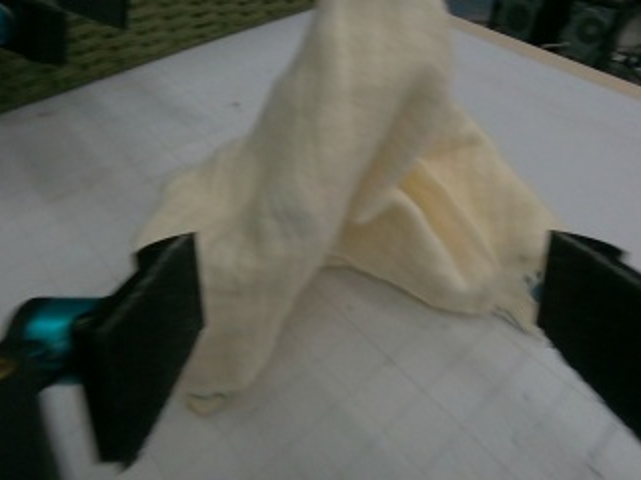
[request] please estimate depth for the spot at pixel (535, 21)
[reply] Its depth is about 139.1 centimetres.
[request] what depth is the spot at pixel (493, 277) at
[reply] 19.5 centimetres or so.
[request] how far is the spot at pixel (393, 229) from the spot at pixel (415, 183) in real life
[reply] Straight line: 2.8 centimetres.
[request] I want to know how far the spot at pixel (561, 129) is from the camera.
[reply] Approximately 30.8 centimetres.
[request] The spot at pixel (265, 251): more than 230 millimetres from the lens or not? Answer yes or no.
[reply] no
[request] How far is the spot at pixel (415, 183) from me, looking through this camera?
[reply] Looks like 20.0 centimetres.
